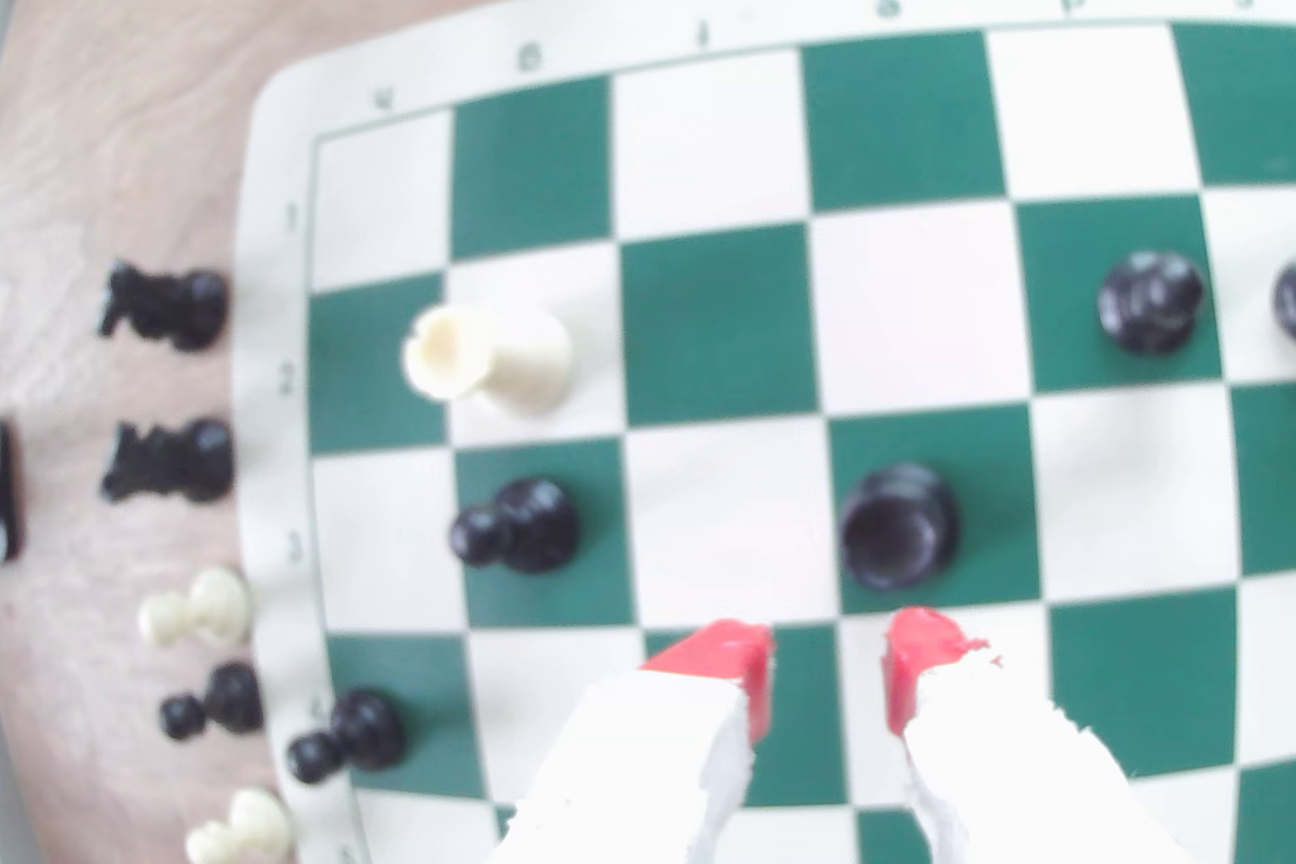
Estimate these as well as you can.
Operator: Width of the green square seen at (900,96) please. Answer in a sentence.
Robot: The green square seen at (900,96) is roughly 3.6 centimeters across.
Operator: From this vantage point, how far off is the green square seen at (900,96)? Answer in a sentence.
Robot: The camera sees the green square seen at (900,96) at a depth of 19.1 centimeters.
